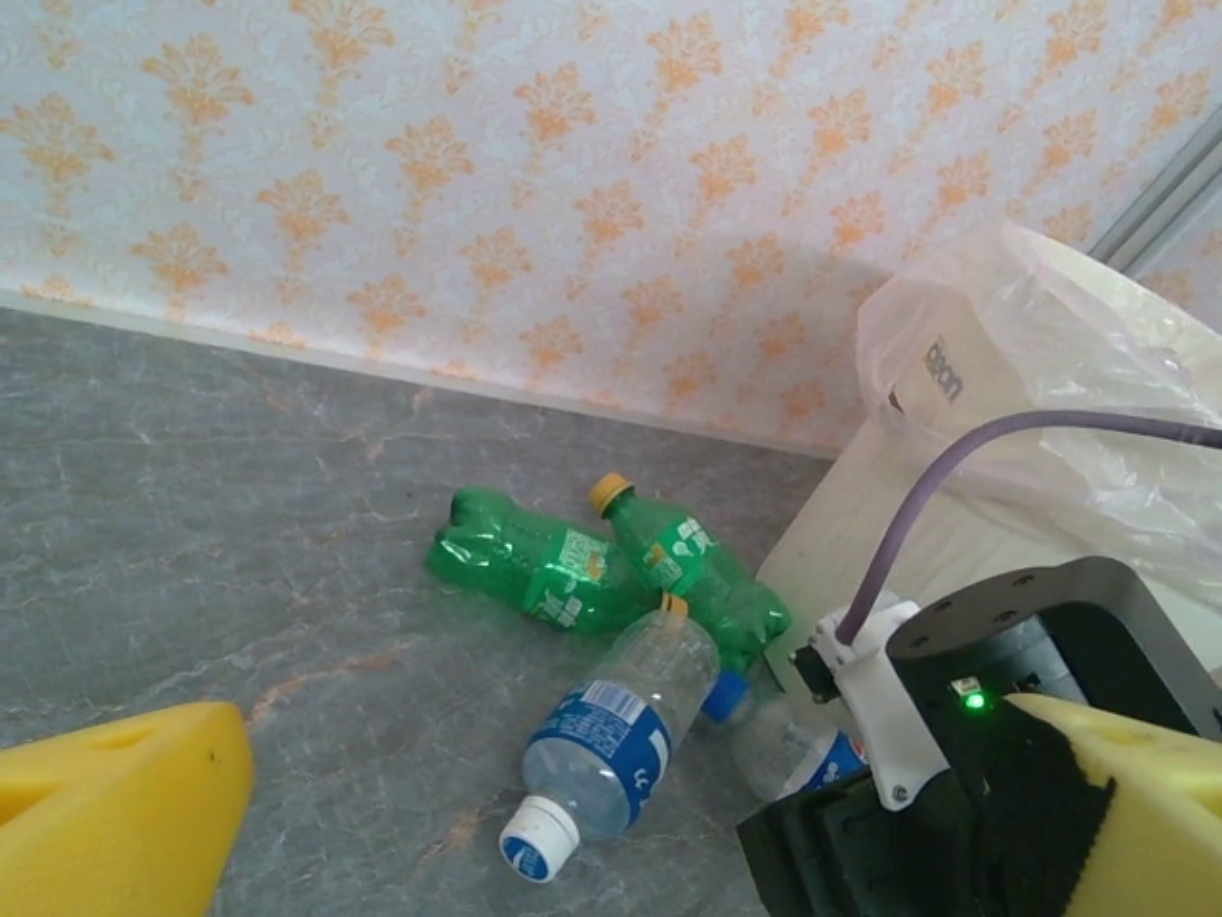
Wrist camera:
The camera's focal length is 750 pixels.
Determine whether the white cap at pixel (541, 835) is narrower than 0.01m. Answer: no
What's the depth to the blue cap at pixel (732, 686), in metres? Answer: roughly 0.448m
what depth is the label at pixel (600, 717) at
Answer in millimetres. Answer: roughly 365mm
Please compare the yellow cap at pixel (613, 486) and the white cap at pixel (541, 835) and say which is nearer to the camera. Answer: the white cap
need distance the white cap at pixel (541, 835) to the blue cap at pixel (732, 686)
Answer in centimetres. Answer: roughly 16.2cm
